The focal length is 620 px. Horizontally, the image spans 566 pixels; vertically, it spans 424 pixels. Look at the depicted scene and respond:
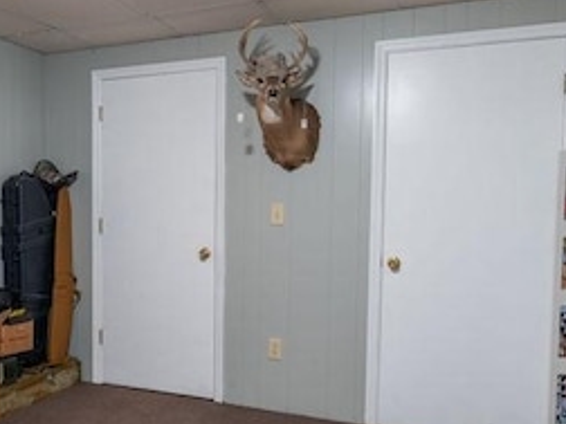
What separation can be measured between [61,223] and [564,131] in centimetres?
292

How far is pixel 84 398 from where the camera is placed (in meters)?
3.76

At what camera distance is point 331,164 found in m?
3.67

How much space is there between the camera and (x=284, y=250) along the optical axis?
376 centimetres

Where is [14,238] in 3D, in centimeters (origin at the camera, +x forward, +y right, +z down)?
(367, -172, 17)

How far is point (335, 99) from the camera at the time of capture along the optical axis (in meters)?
3.66

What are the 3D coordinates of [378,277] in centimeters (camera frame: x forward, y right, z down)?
(362, 49, 37)

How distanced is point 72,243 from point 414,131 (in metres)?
2.30

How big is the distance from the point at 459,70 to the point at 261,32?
1107mm

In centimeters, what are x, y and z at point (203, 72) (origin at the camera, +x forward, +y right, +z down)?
(385, -53, -86)

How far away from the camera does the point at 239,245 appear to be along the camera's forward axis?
382cm

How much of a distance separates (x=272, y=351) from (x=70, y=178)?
1747 mm

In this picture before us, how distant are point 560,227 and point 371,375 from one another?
122 cm

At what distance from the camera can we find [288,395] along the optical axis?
377 centimetres

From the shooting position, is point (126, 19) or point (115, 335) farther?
point (115, 335)

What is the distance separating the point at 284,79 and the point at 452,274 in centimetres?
137

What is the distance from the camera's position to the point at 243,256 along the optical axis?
3.82 meters

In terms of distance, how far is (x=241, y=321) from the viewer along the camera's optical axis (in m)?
3.82

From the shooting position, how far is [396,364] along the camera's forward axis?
11.8ft
